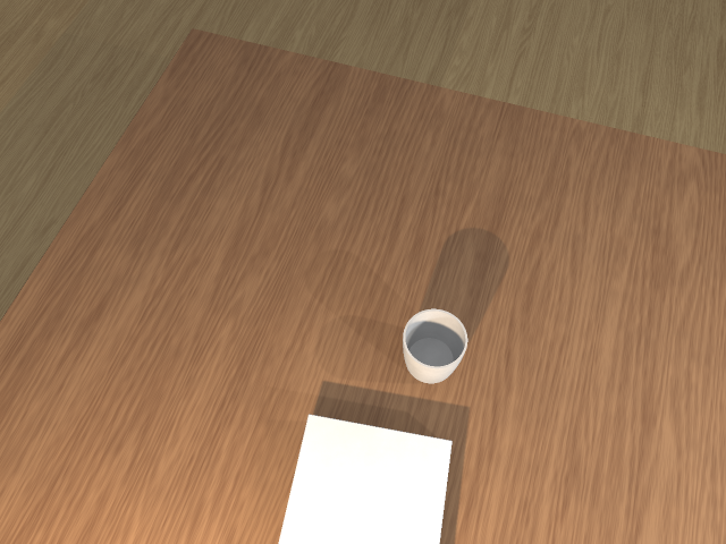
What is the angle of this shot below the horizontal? Roughly 61 degrees.
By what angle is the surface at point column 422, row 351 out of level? Roughly 0 degrees.
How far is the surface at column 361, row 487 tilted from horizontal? Roughly 0 degrees.
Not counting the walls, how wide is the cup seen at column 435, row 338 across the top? Roughly 3 inches.
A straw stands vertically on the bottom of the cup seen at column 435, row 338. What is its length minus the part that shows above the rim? Roughly 3 inches.
